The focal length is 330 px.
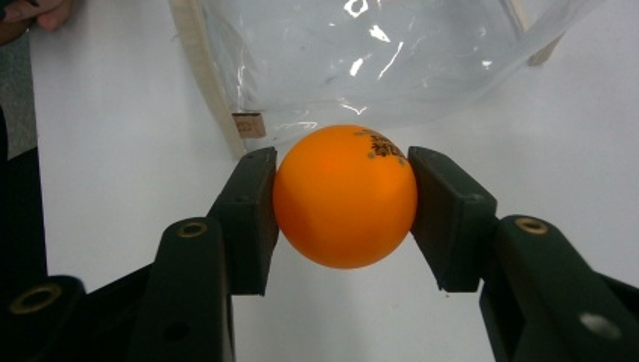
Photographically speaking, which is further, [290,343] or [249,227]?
[290,343]

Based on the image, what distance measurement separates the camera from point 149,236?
0.248 meters

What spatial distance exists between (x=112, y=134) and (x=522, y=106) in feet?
1.058

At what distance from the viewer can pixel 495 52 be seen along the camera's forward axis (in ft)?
0.826

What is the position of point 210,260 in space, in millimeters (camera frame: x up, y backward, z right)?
(-15, -64, -21)

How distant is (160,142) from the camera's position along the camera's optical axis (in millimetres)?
261

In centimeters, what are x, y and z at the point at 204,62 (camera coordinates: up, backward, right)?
(5.5, -15.2, -5.3)

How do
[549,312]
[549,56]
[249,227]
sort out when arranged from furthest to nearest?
[549,56] → [249,227] → [549,312]

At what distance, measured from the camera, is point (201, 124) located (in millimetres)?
261

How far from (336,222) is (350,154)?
0.019 meters

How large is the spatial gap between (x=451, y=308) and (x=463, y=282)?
0.533 feet

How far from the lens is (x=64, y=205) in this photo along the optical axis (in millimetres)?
258

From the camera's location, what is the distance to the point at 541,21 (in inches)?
9.86

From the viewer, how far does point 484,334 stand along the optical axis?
217mm

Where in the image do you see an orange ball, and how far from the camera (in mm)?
(345, 196), 84 mm

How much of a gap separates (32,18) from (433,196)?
14.87 inches

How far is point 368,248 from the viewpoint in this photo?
8.7cm

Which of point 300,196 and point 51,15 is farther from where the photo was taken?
point 51,15
